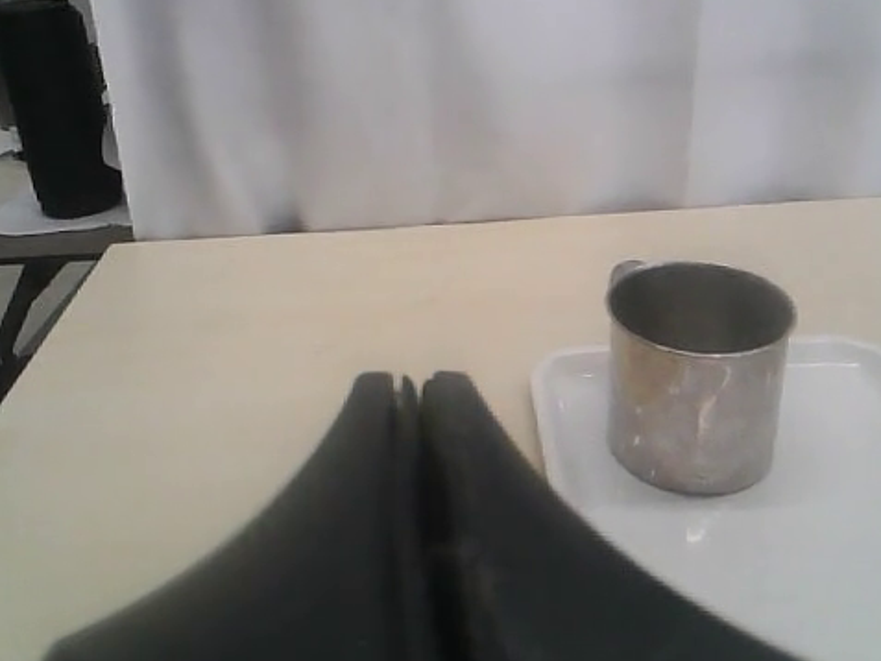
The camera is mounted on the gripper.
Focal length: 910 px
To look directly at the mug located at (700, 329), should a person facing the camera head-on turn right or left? left
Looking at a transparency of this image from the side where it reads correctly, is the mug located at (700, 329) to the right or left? right
